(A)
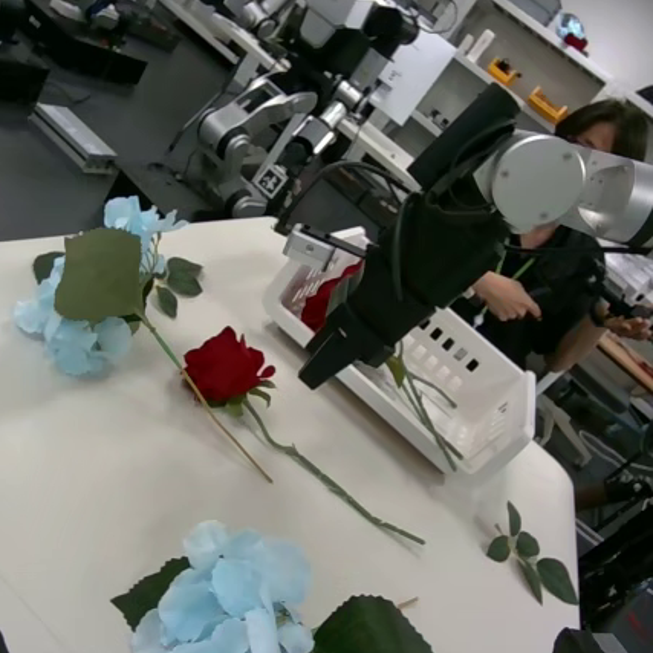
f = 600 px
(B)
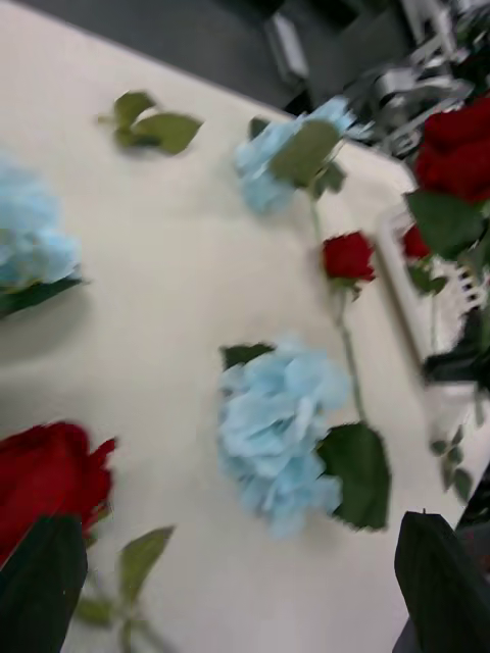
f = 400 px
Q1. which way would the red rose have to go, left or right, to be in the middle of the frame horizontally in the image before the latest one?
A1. right

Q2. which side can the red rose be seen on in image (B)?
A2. right

